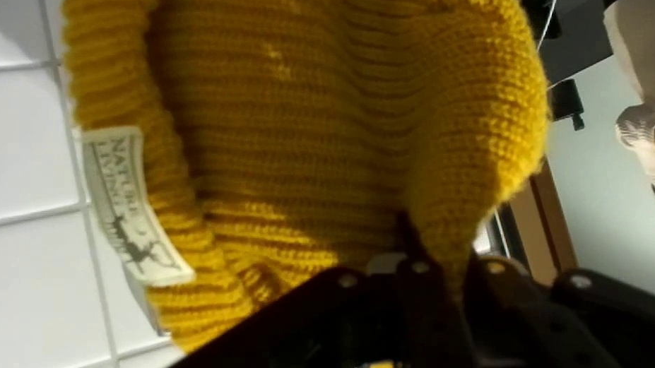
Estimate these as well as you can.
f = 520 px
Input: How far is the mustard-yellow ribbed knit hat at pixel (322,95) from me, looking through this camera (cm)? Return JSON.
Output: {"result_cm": 15.0}
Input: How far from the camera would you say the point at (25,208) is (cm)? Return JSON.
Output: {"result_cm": 24.1}
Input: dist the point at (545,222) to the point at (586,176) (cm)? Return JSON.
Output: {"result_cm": 25.4}
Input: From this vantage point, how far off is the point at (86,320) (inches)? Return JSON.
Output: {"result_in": 9.4}
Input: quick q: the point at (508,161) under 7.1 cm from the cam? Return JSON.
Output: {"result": false}
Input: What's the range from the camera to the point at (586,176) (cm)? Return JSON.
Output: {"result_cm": 208.7}
